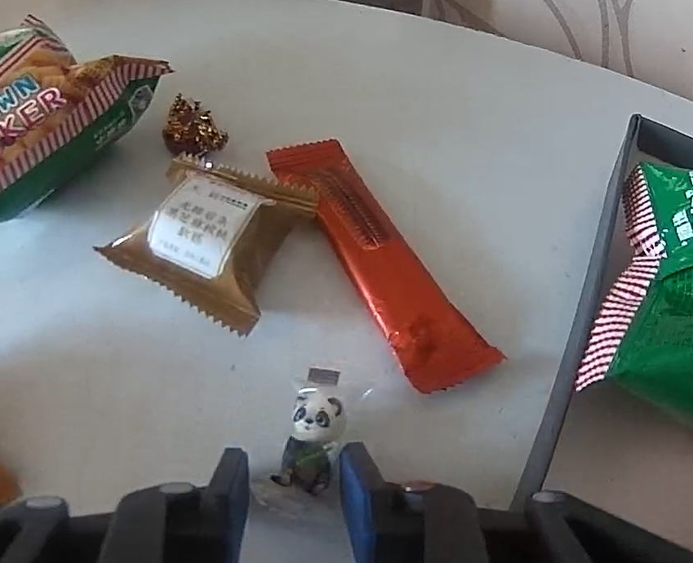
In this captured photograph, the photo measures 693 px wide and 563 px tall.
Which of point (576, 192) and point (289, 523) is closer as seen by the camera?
point (289, 523)

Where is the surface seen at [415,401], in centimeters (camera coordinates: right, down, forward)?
(2.2, 3.7, 18.6)

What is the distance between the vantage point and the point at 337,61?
318mm

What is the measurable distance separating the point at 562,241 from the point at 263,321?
4.83 inches

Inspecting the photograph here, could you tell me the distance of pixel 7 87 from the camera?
19.8cm

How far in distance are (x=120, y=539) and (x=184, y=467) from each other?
10.1cm

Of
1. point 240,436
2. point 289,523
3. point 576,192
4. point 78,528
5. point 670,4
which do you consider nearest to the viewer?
point 78,528

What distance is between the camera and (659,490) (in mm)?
163

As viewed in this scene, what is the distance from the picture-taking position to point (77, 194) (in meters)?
0.246

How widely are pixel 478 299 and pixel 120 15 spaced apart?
0.313m

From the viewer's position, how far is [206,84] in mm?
302

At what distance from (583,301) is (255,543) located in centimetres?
13.9

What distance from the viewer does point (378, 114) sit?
0.286 m

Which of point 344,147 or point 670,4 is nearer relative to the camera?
point 344,147

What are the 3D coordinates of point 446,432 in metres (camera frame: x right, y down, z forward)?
(0.031, 0.045, 0.179)

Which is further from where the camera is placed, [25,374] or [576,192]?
[576,192]

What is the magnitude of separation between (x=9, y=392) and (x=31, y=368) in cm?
1.2

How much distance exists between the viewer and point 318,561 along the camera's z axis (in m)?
0.152

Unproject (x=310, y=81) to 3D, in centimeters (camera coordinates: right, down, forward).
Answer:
(-1.7, -10.4, 30.4)

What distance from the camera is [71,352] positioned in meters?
0.193

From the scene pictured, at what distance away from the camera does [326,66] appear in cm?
31.5

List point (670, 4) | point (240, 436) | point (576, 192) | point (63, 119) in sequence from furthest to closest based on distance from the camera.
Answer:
point (670, 4), point (576, 192), point (63, 119), point (240, 436)

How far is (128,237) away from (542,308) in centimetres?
14.7
